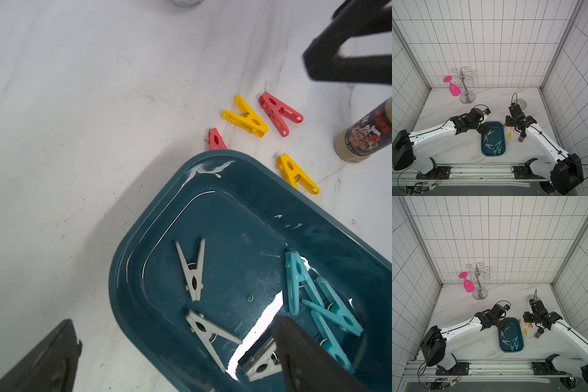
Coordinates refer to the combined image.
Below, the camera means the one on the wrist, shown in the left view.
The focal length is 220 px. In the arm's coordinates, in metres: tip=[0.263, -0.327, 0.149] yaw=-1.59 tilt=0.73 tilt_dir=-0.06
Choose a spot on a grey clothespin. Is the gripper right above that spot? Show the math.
Grey clothespin: pixel (259, 362)
Spot straight below the gripper: (162, 290)
Gap right in the picture ~ 0.087 m
Gap up in the picture ~ -0.056 m
Picture right, in the arm's axes = (cos(yaw), sin(yaw)) = (cos(-1.59), sin(-1.59)) = (-0.019, -1.000)
Picture up, in the arm's axes = (-sin(yaw), cos(yaw)) = (1.000, -0.019)
Move = gap right * picture right + gap up * picture up = 0.087 * (-0.019, -1.000) + (-0.056) * (1.000, -0.019) = (-0.058, -0.086) m
Goal = tip + move = (0.263, -0.327) + (-0.058, -0.086) = (0.205, -0.413) m
Length of the move = sqrt((-0.058)**2 + (-0.086)**2) = 0.104 m
Lined up (within 0.02 m)? 0.104 >= 0.02, so no
